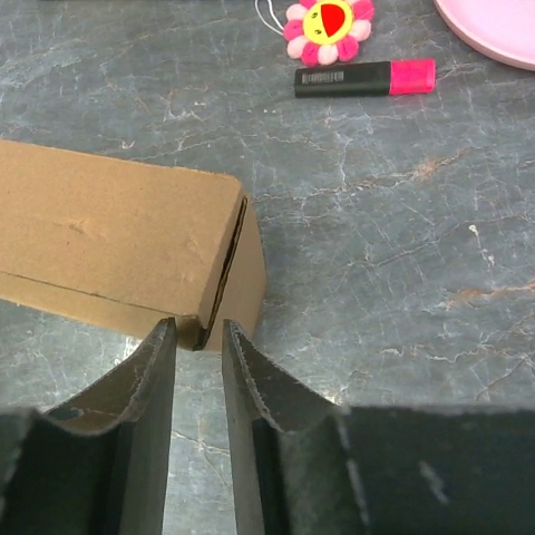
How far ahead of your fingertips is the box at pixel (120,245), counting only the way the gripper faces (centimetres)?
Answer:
2.7
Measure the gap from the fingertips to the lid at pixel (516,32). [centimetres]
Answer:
36.7
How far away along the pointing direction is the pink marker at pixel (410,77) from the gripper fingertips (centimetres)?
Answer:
24.3
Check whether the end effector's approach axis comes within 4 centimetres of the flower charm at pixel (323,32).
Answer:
no
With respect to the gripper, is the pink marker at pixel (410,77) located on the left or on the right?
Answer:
right
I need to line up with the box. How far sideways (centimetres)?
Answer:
left 2.8
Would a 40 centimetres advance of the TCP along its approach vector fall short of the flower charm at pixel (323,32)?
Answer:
no
